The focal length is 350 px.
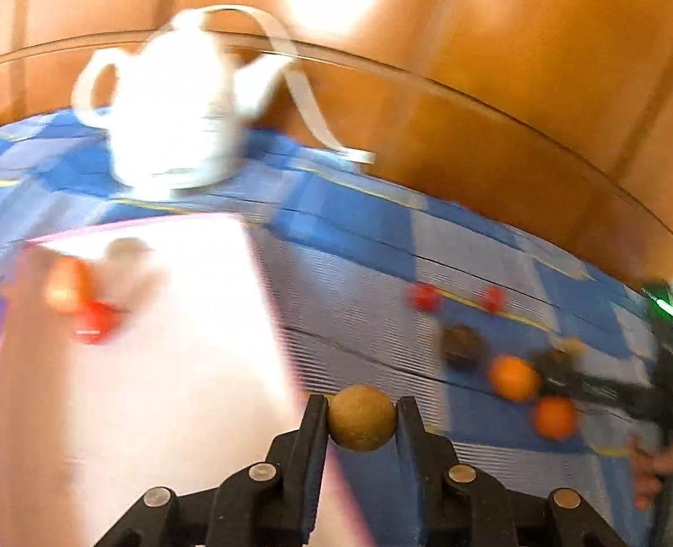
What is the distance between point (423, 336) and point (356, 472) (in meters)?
0.142

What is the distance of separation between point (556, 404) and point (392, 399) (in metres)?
0.142

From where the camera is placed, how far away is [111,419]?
16.3 centimetres

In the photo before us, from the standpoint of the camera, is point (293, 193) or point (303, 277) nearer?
point (303, 277)

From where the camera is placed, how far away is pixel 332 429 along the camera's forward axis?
0.104 meters

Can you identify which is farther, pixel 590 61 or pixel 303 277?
pixel 590 61

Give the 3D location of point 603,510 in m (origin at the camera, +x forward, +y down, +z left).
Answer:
(0.183, 0.201, -0.234)

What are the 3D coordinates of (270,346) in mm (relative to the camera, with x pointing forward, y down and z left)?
(209, 45, 41)

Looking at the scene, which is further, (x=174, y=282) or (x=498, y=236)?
(x=498, y=236)

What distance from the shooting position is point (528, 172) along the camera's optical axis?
488mm

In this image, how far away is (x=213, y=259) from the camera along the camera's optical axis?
283 mm

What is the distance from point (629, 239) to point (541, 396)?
0.528 metres

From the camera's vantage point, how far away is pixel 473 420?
9.31 inches

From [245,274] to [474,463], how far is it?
212mm

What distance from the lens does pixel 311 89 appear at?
0.455 meters

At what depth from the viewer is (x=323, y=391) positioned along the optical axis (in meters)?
0.220

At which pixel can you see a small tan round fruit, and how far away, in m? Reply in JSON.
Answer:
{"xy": [361, 417], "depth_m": 0.101}

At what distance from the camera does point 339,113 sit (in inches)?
18.73

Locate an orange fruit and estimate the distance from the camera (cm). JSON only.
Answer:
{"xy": [65, 288], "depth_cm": 18.8}
